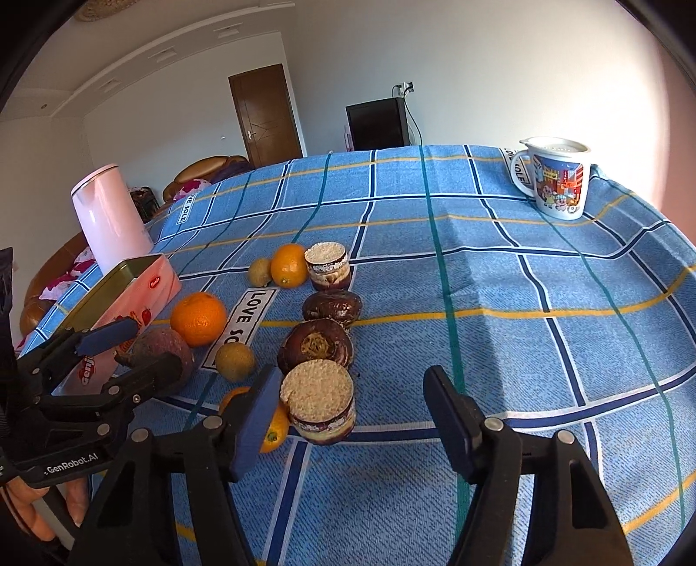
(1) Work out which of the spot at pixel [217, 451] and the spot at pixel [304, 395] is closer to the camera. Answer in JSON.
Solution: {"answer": "spot at pixel [217, 451]"}
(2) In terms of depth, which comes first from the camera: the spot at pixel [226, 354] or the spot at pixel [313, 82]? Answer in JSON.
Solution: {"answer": "spot at pixel [226, 354]"}
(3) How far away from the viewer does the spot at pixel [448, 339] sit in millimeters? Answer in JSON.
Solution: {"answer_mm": 153}
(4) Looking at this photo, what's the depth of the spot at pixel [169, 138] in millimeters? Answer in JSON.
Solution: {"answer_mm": 2819}
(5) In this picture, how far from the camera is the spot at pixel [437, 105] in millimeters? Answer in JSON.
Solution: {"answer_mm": 1162}
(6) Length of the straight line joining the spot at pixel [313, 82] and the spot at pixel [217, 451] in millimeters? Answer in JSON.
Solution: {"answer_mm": 3688}
